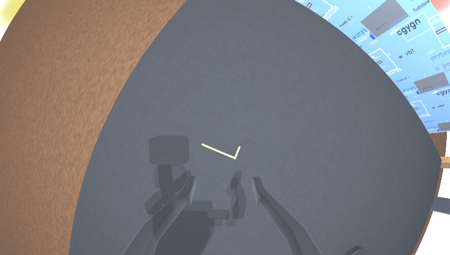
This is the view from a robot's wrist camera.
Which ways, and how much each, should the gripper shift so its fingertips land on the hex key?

left 0.1 in, up 0.1 in, forward 3.0 in

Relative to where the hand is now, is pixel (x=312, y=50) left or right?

right

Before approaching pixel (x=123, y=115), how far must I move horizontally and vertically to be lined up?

left 6.4 in, up 2.3 in

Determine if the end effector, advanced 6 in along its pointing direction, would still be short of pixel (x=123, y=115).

no

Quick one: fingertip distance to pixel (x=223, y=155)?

3.1 in

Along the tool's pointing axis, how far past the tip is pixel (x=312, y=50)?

6.2 in

